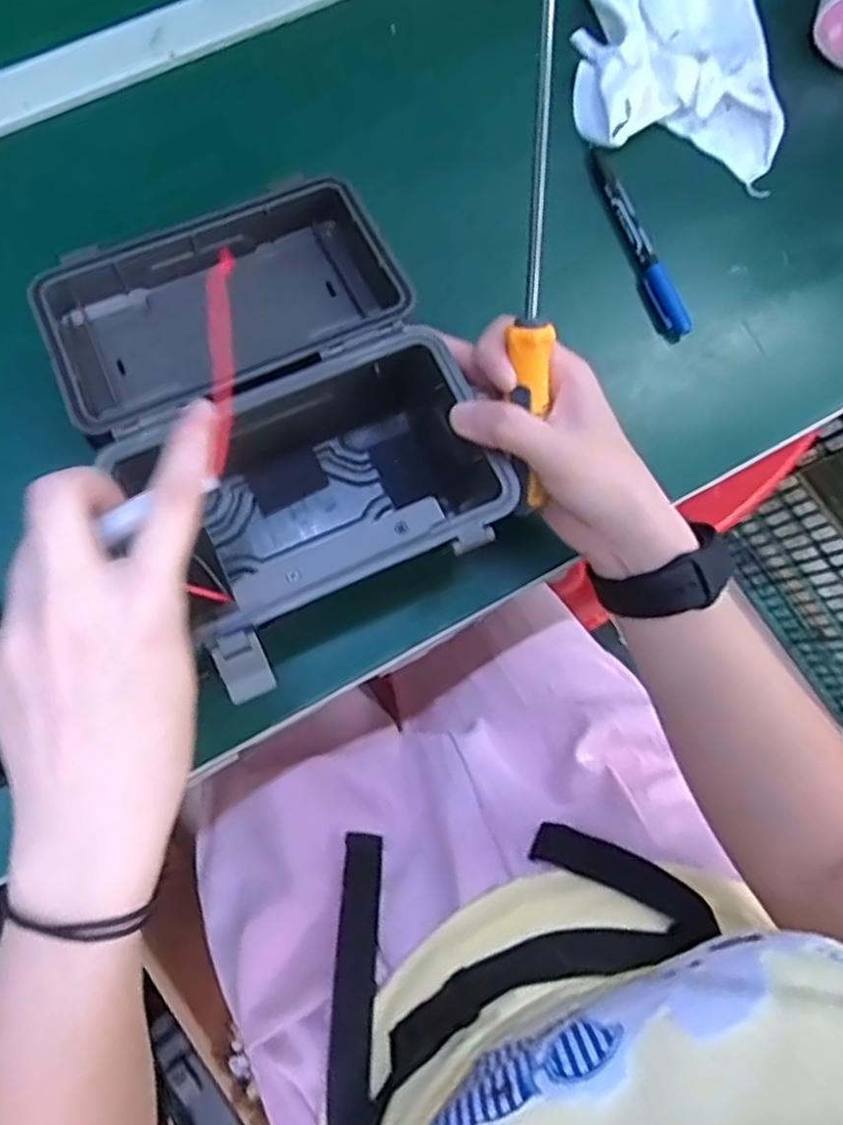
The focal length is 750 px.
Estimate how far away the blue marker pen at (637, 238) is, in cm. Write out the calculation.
Edge pixels: (587, 154), (683, 339)
Real span parallel to the image plane ≈ 13.0 cm
Span in the image = √((683 - 587)² + (339 - 154)²) = 208 px
Distance from the camera = focal length × real span / span in the image = 750 × 13.0 / 208 = 46.9 cm
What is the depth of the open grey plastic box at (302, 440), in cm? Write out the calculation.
Edge pixels: (38, 276), (276, 687)
Real span parallel to the image plane ≈ 24.5 cm
Span in the image = √((276 - 38)² + (687 - 276)²) = 475 px
Distance from the camera = focal length × real span / span in the image = 750 × 24.5 / 475 = 38.7 cm
